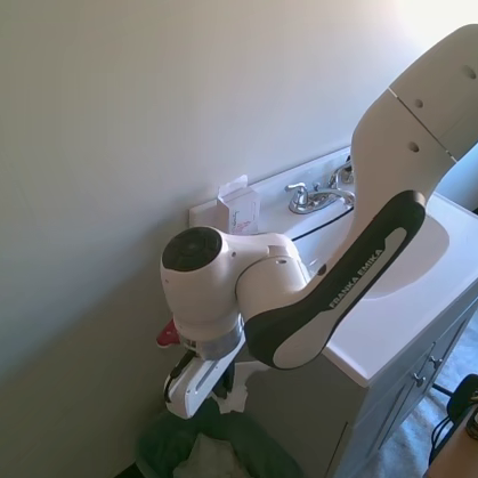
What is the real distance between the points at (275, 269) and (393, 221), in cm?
15.6
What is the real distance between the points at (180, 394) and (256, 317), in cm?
17.4
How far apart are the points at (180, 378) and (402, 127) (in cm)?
41.2
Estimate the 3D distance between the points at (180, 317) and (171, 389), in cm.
10.2
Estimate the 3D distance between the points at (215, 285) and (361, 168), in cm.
20.8
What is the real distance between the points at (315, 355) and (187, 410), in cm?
21.6
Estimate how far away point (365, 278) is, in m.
0.485
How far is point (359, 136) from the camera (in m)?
0.480
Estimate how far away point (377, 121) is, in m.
0.463
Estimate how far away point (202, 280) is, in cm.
50.5
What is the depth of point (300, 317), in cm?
48.5
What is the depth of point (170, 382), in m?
0.578
